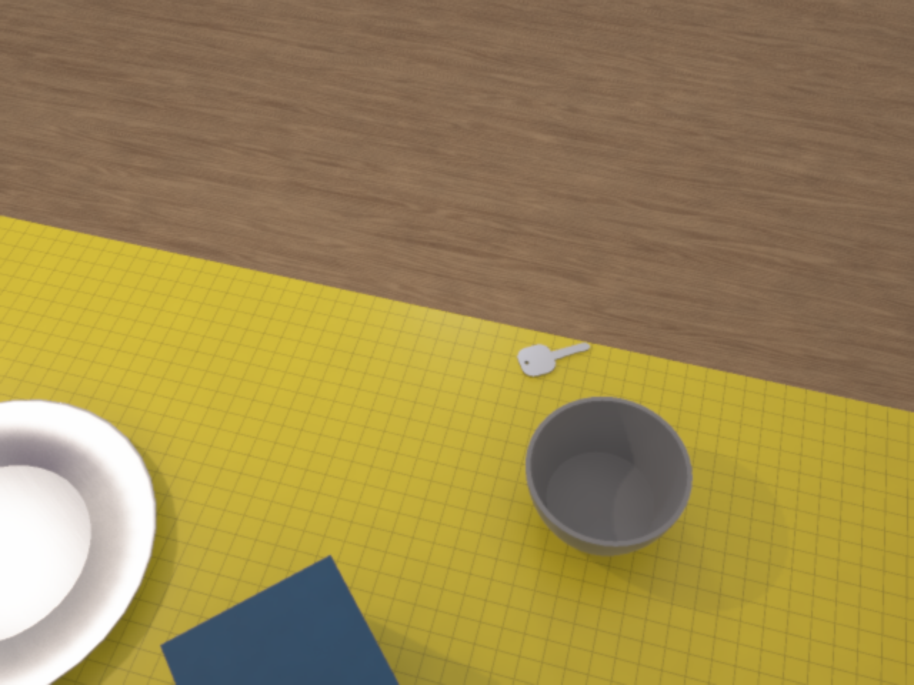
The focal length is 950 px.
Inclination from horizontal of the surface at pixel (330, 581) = 0°
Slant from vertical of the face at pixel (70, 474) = 72°
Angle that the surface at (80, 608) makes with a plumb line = 74°
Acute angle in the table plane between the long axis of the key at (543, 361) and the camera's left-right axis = 18°
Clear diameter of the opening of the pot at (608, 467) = 107 mm
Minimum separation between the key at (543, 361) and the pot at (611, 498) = 68 mm
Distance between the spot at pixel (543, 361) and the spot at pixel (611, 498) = 128 mm
